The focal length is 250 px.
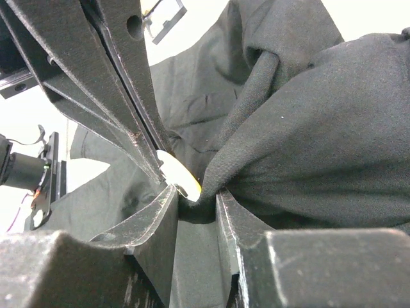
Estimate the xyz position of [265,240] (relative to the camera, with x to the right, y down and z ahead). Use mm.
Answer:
(9, 13, 37)

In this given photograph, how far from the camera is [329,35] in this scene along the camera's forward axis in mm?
162

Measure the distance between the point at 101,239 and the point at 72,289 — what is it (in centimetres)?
3.4

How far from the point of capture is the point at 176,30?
0.350 metres

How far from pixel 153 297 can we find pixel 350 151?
0.110 metres

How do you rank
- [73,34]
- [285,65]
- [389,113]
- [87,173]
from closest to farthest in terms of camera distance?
[73,34], [389,113], [285,65], [87,173]

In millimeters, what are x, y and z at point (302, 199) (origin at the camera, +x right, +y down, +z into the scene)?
(55, 25, 144)

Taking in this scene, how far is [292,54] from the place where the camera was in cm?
15.0

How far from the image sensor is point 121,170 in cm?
32.2

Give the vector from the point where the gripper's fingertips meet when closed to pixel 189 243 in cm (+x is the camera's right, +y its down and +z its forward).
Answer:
(-0.9, 5.6, 6.5)

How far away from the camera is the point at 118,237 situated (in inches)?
2.83

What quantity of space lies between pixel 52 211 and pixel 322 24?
0.456 m

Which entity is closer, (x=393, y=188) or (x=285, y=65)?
(x=393, y=188)

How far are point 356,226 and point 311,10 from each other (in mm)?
135

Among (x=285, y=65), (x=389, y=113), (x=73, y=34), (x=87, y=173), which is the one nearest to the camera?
(x=73, y=34)

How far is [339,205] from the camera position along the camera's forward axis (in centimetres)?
13.9

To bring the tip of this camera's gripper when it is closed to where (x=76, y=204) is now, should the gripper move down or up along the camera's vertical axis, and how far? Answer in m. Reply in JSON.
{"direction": "down", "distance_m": 0.053}

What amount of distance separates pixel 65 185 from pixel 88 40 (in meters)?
0.398

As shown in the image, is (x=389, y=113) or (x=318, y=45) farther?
(x=318, y=45)

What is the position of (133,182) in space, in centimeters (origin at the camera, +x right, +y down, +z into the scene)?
(-8.1, 2.9, 27.6)

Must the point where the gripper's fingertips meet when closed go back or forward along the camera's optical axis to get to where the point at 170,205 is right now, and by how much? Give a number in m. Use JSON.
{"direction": "back", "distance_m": 0.037}

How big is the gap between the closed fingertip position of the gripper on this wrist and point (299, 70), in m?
0.094

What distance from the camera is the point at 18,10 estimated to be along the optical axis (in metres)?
0.078

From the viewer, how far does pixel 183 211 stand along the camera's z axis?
0.138 m

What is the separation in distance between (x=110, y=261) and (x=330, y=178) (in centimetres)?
12.3

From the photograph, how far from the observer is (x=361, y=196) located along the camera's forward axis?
0.136m

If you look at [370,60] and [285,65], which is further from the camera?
[285,65]
